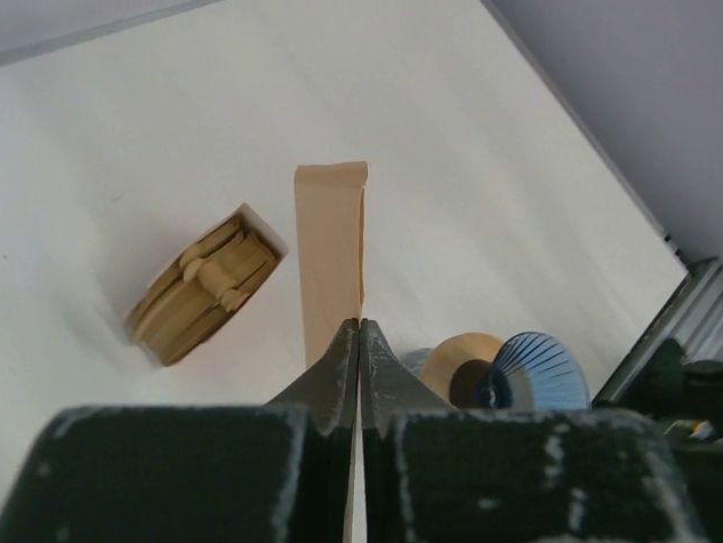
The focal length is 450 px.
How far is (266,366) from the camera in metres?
0.452

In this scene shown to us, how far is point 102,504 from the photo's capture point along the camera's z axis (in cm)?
3.1

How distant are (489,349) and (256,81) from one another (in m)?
0.412

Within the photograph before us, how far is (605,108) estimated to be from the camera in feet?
2.462

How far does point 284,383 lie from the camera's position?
45.3cm

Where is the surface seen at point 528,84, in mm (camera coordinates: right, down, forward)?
(268, -301, 714)

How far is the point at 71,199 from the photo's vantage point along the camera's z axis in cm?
43.5

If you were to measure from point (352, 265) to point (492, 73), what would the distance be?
67.0 cm

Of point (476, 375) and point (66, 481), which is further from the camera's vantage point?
point (476, 375)

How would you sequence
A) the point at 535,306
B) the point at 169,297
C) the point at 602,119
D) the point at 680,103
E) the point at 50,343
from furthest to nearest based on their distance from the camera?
the point at 602,119
the point at 680,103
the point at 535,306
the point at 50,343
the point at 169,297

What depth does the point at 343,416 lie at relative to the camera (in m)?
0.074

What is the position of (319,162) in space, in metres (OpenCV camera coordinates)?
(-0.051, -0.131, 0.541)

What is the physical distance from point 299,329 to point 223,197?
6.57 inches

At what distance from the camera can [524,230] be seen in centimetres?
62.3

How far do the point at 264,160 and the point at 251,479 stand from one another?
1.695 ft

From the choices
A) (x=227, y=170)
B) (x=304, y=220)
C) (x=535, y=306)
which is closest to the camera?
(x=304, y=220)

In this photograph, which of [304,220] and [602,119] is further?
[602,119]

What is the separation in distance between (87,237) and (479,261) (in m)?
0.444

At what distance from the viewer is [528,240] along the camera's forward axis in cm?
62.0

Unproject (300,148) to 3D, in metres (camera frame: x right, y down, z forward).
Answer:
(-0.073, -0.148, 0.537)

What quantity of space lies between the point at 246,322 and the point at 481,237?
32.4 centimetres

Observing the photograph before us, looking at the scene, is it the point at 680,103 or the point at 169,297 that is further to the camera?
the point at 680,103

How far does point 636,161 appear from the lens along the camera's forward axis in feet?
2.490
